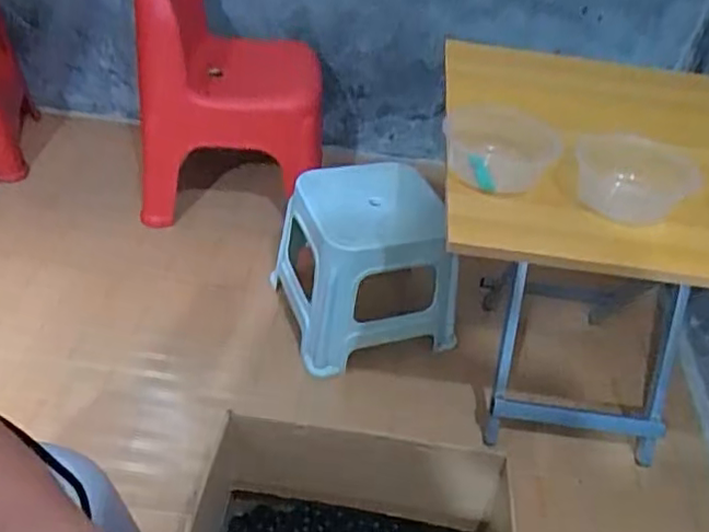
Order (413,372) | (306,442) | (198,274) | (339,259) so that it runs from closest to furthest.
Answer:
1. (306,442)
2. (339,259)
3. (413,372)
4. (198,274)

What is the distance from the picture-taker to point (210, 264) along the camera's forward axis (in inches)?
56.61

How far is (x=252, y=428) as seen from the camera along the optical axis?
0.84 m

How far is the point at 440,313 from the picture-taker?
3.971 ft

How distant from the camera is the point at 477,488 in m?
0.84

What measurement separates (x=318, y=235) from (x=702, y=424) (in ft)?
2.93

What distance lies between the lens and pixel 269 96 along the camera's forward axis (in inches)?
55.80

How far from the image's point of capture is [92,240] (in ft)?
4.76

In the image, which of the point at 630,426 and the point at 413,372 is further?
the point at 413,372

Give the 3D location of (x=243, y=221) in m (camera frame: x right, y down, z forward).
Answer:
(-0.254, -0.101, 1.519)

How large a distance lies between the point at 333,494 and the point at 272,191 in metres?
0.85

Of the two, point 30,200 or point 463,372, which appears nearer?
point 463,372

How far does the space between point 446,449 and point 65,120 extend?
143.8 centimetres

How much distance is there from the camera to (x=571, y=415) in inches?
43.27

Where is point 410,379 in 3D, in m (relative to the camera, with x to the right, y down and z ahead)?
(0.106, 0.212, 1.238)

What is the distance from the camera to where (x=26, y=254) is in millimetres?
1410

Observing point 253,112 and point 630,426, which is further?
point 253,112

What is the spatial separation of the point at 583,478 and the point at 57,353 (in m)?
0.96

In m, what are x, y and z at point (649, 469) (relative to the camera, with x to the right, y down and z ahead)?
(0.505, 0.348, 1.125)

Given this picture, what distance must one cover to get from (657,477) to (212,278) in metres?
0.93

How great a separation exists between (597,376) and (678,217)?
22.38 inches

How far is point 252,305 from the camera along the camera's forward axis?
1352mm

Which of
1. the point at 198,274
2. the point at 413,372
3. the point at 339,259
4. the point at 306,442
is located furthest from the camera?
the point at 198,274
